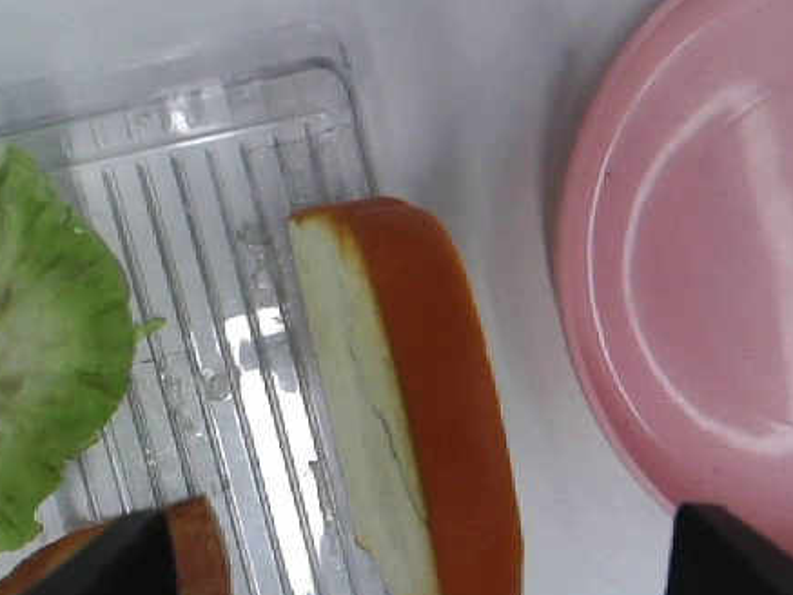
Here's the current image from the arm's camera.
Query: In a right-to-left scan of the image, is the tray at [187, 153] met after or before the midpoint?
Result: After.
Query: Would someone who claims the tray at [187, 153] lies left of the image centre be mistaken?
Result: No.
